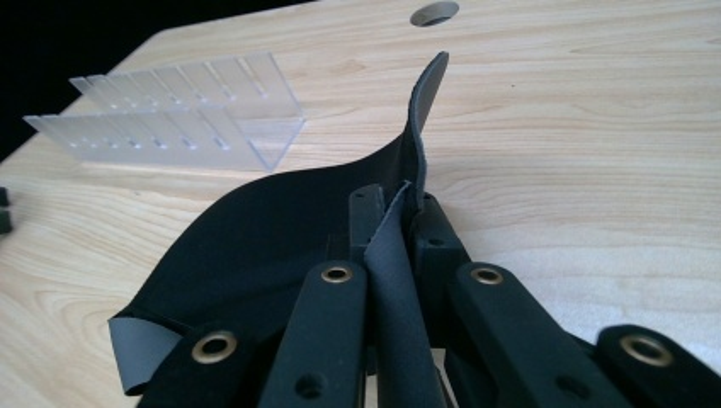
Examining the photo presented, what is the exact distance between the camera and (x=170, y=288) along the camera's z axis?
225mm

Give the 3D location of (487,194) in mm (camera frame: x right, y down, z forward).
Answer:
(74, -5, 216)

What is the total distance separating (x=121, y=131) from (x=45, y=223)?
0.445 ft

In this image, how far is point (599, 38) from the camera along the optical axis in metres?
0.272

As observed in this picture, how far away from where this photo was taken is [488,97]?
269 millimetres

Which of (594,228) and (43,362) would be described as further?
(43,362)

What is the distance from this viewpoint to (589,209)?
0.625ft

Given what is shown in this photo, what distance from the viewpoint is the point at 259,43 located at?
1.575ft

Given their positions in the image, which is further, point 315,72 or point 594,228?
point 315,72

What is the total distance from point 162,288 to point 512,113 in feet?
0.833

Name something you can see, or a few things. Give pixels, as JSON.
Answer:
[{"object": "black mask", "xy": [255, 230]}]

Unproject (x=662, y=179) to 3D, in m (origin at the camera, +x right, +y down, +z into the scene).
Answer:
(0.155, -0.012, 0.187)

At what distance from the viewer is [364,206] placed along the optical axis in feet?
0.354

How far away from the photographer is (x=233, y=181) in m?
0.304

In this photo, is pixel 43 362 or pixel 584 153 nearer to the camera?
pixel 584 153

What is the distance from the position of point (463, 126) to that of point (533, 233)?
9.7 centimetres

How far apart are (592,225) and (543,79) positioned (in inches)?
4.98

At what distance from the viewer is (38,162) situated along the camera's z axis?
18.38 inches
